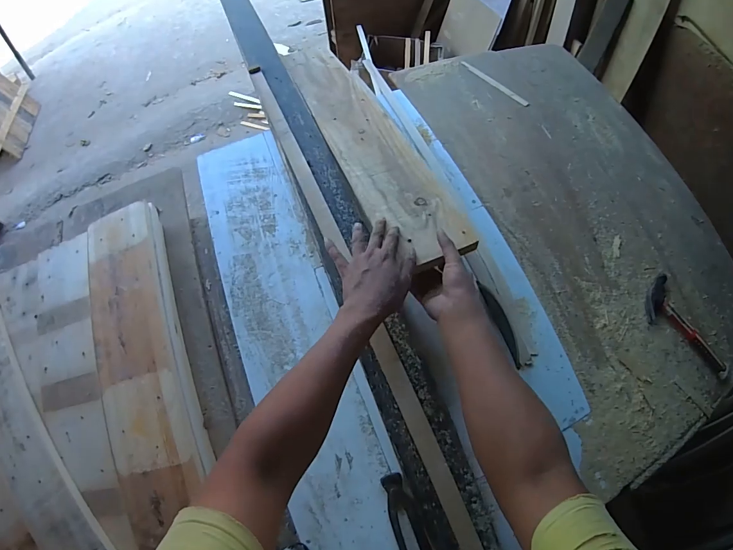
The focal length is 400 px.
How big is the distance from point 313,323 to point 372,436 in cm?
20.2

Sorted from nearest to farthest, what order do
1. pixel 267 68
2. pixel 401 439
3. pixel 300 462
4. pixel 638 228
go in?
pixel 300 462 < pixel 401 439 < pixel 638 228 < pixel 267 68

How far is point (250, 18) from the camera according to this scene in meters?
1.033

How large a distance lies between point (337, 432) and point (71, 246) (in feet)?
1.895

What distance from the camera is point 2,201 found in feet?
5.767

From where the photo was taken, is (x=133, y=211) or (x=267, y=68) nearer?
(x=133, y=211)

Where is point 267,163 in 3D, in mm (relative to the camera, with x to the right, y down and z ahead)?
(-200, -228, 777)

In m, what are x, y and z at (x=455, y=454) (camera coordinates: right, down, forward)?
(0.134, 0.258, 0.526)

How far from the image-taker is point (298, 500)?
516mm

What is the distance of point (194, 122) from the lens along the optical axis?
6.319 ft

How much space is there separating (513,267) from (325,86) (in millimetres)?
585

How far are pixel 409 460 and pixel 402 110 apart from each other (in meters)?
0.686

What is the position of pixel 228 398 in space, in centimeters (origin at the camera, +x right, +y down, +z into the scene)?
(-21.0, 19.7, 57.8)

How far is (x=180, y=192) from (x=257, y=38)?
0.551 m

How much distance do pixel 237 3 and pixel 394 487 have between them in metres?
1.421

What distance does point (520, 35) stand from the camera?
1.497 metres

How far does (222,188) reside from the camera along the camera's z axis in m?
0.749

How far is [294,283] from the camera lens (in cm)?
66.3

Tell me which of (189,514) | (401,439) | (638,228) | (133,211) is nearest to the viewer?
(189,514)

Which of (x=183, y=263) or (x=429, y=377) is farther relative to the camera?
(x=183, y=263)

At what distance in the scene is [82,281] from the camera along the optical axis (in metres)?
0.559

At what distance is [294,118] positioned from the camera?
0.799m

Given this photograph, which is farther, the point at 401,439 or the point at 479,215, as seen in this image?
the point at 479,215
